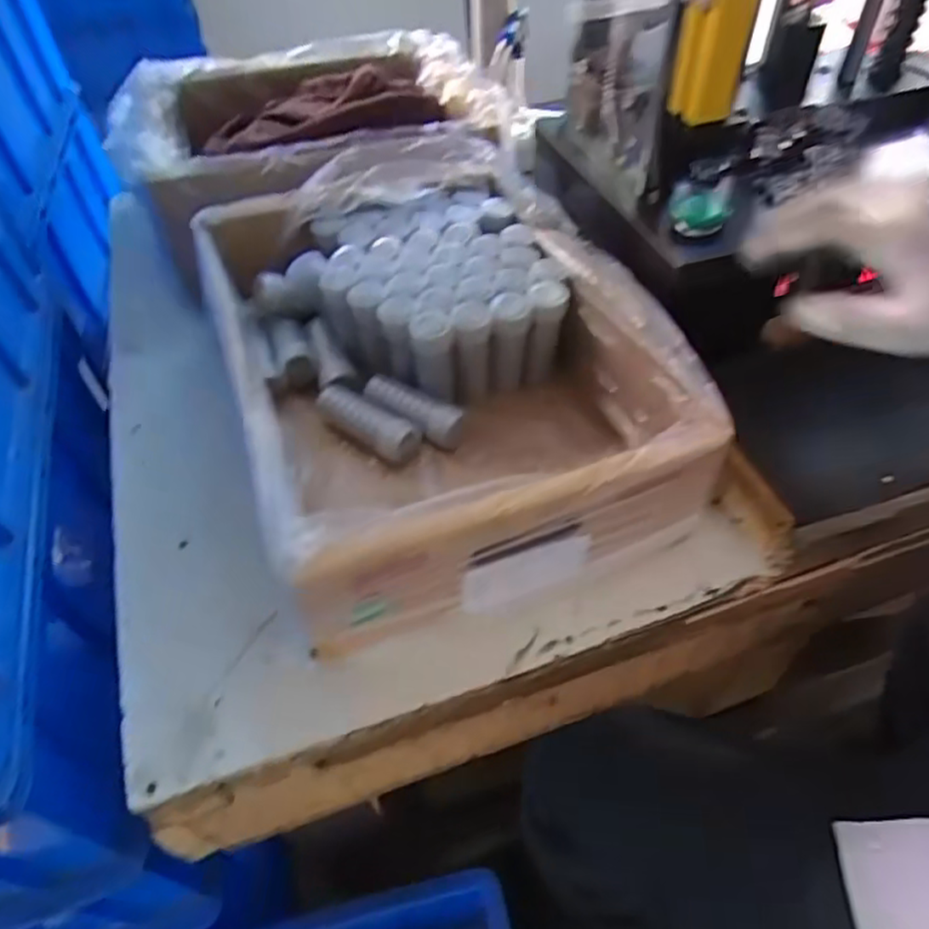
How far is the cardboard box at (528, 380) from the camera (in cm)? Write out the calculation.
Endpoints: (360, 145), (532, 598)
Physical size ≈ 36.3 cm
Apparent size = sqrt((532 - 360)^2 + (598 - 145)^2) = 485 px
Focal length ≈ 670 px
Distance from the camera = focal length * physical size / apparent size = 670 * 36.3 / 485 = 50.1 cm
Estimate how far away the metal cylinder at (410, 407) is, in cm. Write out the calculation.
Endpoints: (363, 392), (462, 434)
Physical size ≈ 8.2 cm
Apparent size = sqrt((462 - 363)^2 + (434 - 392)^2) = 108 px
Distance from the camera = focal length * physical size / apparent size = 670 * 8.2 / 108 = 50.9 cm
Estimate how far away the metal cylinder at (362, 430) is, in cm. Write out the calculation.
Endpoints: (319, 392), (416, 454)
Physical size ≈ 8.6 cm
Apparent size = sqrt((416 - 319)^2 + (454 - 392)^2) = 115 px
Distance from the camera = focal length * physical size / apparent size = 670 * 8.6 / 115 = 50.1 cm
